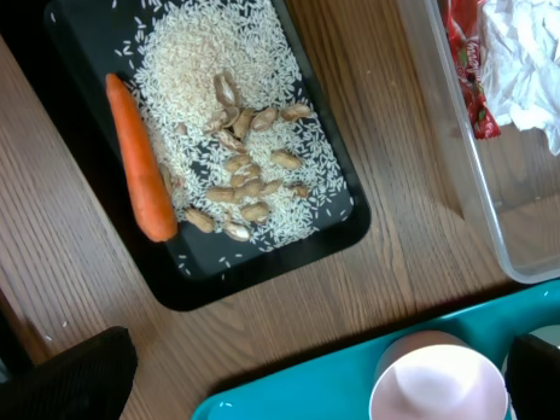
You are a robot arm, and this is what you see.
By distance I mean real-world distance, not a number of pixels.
distance from the point at (x=209, y=128) to the point at (x=278, y=82)	6.6cm
Distance (the point at (x=255, y=238), the point at (x=173, y=64))	15.4cm
distance between the point at (x=371, y=280) and the point at (x=403, y=375)	10.4cm
farther from viewpoint the point at (x=403, y=375) vs the point at (x=173, y=64)	The point at (x=403, y=375)
estimated depth of the point at (x=209, y=128)	32.1cm
depth of the point at (x=255, y=238)	34.7cm
